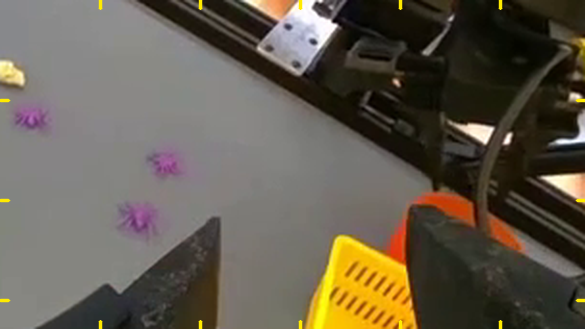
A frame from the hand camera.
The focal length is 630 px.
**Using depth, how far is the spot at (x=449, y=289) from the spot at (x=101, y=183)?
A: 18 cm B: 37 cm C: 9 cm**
B: 37 cm

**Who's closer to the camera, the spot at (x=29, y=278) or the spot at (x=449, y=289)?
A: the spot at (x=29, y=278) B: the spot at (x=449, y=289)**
B: the spot at (x=449, y=289)

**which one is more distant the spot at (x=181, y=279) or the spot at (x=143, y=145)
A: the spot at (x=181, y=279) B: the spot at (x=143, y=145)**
B: the spot at (x=143, y=145)

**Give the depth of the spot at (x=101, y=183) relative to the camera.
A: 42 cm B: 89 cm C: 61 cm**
A: 42 cm

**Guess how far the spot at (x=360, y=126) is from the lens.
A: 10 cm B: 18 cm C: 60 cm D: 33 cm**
C: 60 cm

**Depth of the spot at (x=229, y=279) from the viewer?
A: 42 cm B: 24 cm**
A: 42 cm

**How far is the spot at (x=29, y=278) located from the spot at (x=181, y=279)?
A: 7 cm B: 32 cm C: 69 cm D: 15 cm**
B: 32 cm

